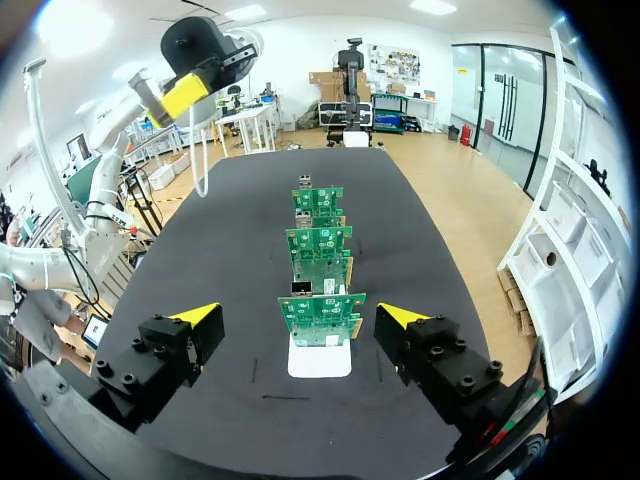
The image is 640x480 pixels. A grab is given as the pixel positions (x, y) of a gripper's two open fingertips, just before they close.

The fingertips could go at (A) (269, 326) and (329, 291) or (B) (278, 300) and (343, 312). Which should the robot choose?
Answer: A

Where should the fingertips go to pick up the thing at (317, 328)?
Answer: [[277, 310], [370, 316]]

